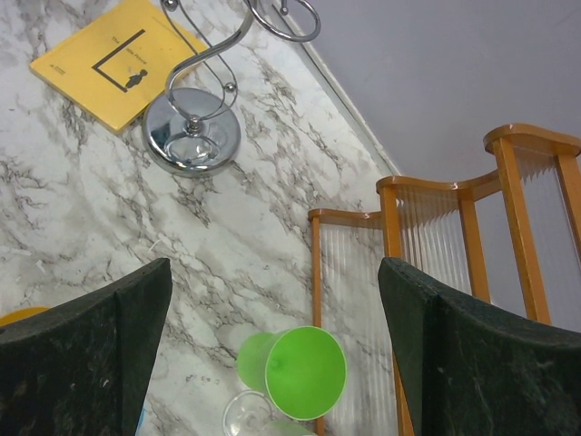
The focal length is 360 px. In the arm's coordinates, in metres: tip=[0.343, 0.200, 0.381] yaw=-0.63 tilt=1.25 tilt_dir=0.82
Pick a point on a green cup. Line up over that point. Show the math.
Green cup: pixel (295, 365)
Going straight down, the gripper lands at: (193, 324)
Gap right in the picture ≈ 0.114 m
Gap up in the picture ≈ -0.052 m
Picture right, in the arm's axes = (cos(yaw), sin(yaw)) = (cos(-0.63), sin(-0.63)) = (0.808, -0.589)
Picture up, in the arm's axes = (-sin(yaw), cos(yaw)) = (0.589, 0.808)
Move = gap right × picture right + gap up × picture up = 0.114 × (0.808, -0.589) + (-0.052) × (0.589, 0.808) = (0.061, -0.109) m
Target = tip + move = (0.343, 0.200) + (0.061, -0.109) = (0.404, 0.091) m
Distance to move = √(0.061² + (-0.109)²) = 0.125 m
Lined up to begin with (within 0.02 m)? 0.125 ≥ 0.02, so no
